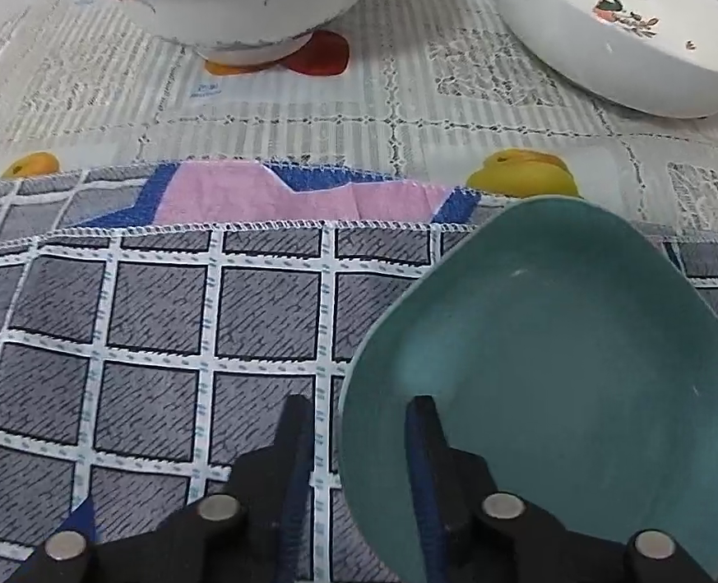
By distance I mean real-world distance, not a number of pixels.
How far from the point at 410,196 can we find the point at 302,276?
5.6cm

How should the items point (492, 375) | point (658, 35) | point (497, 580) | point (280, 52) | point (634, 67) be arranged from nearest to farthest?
point (497, 580)
point (492, 375)
point (634, 67)
point (280, 52)
point (658, 35)

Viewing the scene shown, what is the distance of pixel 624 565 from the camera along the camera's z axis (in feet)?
0.207

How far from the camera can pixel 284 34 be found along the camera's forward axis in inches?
8.63

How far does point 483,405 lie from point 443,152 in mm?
129

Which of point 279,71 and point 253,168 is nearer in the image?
point 253,168

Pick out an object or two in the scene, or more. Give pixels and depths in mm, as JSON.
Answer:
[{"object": "checked towel", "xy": [54, 338], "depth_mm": 167}]

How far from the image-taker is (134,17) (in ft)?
0.662

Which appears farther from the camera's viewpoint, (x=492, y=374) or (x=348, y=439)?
(x=492, y=374)

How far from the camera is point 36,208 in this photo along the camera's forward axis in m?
0.199

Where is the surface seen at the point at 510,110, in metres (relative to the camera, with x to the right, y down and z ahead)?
(0.081, -0.096, 0.250)

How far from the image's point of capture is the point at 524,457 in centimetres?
15.3

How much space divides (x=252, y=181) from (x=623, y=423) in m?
0.172

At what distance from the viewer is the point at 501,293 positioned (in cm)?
16.1

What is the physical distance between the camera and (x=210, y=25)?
19.6 cm

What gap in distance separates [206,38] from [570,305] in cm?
19.4

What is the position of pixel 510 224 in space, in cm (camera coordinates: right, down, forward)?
(4.8, -2.1, 15.5)

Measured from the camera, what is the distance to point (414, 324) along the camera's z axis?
147mm
